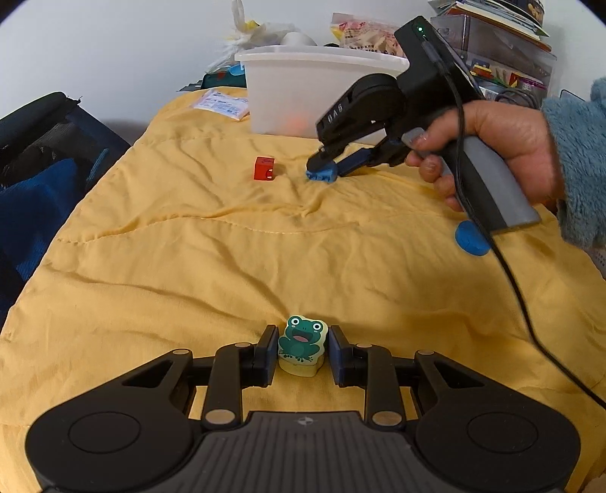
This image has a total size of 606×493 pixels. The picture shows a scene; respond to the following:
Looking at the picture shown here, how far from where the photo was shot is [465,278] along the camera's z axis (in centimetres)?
20.6

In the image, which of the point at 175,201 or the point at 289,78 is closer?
the point at 175,201

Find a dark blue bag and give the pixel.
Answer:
(34,163)

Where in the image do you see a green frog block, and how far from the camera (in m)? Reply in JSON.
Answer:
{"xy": [302, 345], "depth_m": 0.142}

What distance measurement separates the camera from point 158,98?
28.03 inches

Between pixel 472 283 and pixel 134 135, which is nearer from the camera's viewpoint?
pixel 472 283

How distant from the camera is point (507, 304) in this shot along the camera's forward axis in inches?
7.29

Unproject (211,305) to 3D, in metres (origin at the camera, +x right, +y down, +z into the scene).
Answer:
(-0.060, 0.023, 0.178)

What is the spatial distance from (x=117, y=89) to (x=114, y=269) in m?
0.90

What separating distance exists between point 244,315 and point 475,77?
68.9cm

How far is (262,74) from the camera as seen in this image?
326 millimetres

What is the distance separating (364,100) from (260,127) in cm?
25.9

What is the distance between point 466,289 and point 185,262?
0.22 meters

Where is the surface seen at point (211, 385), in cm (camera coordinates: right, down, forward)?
(-2.6, 3.3, 7.3)

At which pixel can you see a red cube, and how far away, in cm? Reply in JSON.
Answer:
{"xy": [264, 169], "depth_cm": 29.5}

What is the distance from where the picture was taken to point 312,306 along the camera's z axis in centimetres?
18.5

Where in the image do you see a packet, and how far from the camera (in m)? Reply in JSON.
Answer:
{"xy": [224, 104], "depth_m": 0.467}

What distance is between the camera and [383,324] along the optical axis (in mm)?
175

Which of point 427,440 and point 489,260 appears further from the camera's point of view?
point 489,260

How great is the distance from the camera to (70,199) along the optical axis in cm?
41.5

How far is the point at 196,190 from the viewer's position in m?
0.27

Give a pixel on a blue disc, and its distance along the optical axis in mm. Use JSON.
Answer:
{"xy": [472, 239], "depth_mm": 228}

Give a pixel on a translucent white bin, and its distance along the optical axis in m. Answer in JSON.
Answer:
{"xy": [303, 95], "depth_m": 0.347}
